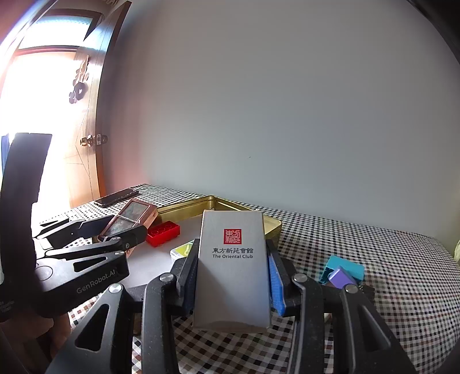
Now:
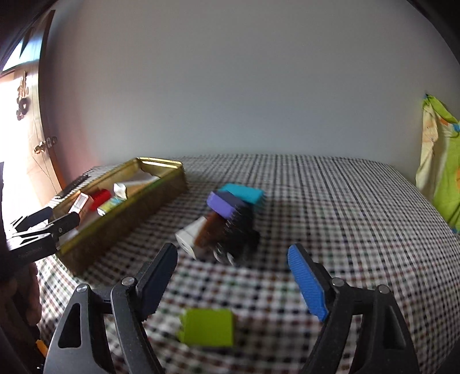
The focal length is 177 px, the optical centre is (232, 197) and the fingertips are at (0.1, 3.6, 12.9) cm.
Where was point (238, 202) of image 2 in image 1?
[351, 278]
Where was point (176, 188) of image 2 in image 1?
[274, 247]
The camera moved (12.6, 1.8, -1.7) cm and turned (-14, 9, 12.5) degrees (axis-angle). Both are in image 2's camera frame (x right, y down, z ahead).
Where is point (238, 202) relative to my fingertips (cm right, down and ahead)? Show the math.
In image 1: (351, 278)
Lens distortion: too large to triangulate
Depth ≈ 21.1 cm
Right of the camera = (x - centre x) · depth / focal length = (238 - 232) · 21.1 / 177 = 0.7 cm
Down from the camera = (y - centre y) · depth / focal length = (202 - 197) · 21.1 / 177 = 0.6 cm
From the fingertips = (right, down, depth) - fingertips = (0.7, 0.6, 21.1) - (0.1, 3.6, 12.9) = (0.6, -3.0, 8.2) cm
Is that point where the fingertips would close? no
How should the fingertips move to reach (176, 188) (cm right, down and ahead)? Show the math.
In image 1: (274, 247)
Lens distortion: small
Corrected for the turn = (274, 247) rotated by (14, -9, -12.5) degrees = (249, 195)
Parallax in x = 249 - 176 = 73 px
Pixels from centre = 249 - 232 = 17 px
Depth = (focal length · move right - pixels from centre · move ahead) / parallax = (177 · 12.6 - 17 · (-1.7)) / 73 = (2230.2 - (-28.9)) / 73 = 2259.1 / 73 = 30.9 cm
Right of the camera ≈ -10.0 cm
Down from the camera ≈ -1.7 cm
From the fingertips = (right, down, depth) - fingertips = (-10.0, -1.7, 30.9) - (0.1, 3.6, 12.9) = (-10.1, -5.3, 18.0) cm
Is that point where the fingertips would close? no
